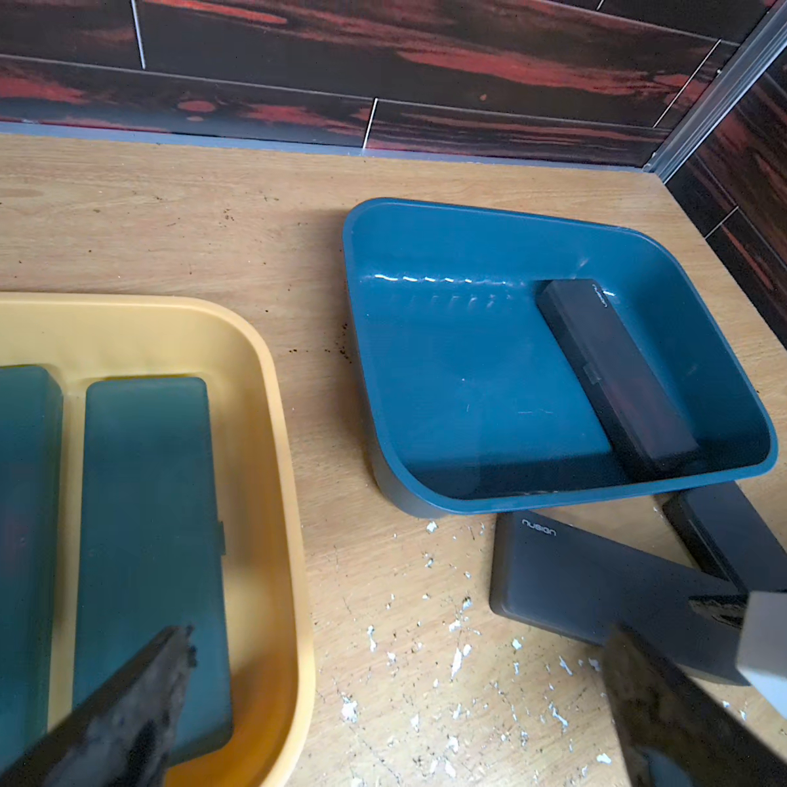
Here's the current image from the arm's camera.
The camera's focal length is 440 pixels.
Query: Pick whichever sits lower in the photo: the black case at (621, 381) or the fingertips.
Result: The fingertips.
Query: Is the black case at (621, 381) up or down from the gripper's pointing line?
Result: Down.
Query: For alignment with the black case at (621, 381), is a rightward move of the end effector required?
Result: Yes.
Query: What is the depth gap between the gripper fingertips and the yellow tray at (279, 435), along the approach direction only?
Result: 0.147 metres.
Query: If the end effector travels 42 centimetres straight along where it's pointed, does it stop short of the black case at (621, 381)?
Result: No.
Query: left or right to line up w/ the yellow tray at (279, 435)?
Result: Left.
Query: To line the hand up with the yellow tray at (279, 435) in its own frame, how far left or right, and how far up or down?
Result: Left by 0.058 metres, down by 0.040 metres.
